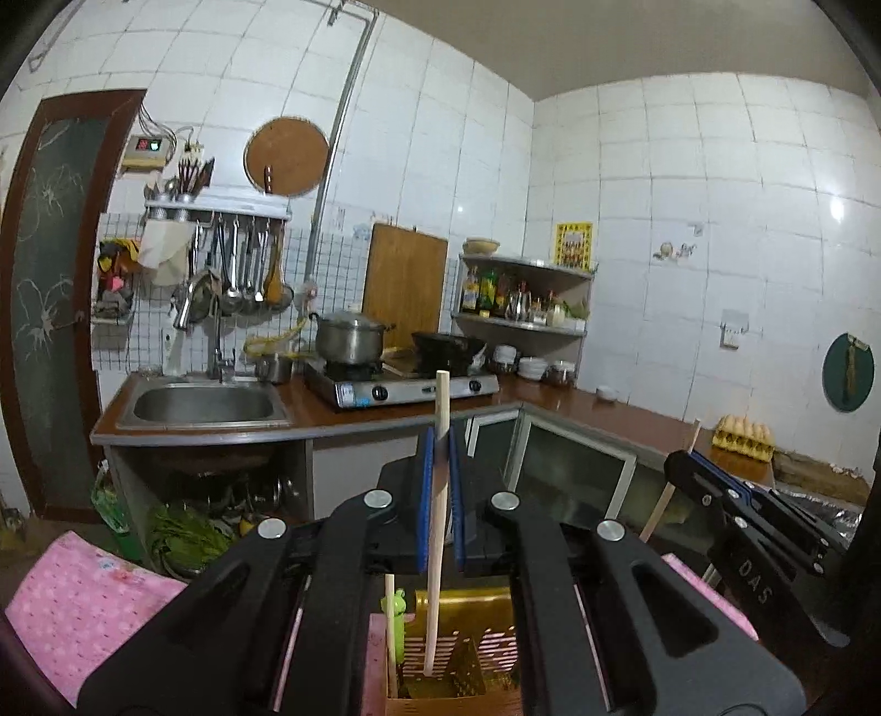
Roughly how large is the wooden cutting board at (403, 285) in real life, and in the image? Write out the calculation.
Real span ≈ 56.4 cm
Endpoints: (396, 346), (411, 230)
Apparent span = √((411 − 396)² + (346 − 230)²) = 117 px
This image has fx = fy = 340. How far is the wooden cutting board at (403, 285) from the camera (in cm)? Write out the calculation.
Depth = focal length × real span / apparent span = 340 × 56.4 / 117 = 163.9 cm
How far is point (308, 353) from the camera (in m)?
1.30
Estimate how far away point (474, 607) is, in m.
0.21
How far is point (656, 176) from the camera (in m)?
1.38
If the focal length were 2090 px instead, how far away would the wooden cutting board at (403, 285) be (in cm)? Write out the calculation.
Depth = focal length × real span / apparent span = 2090 × 56.4 / 117 = 1007.5 cm
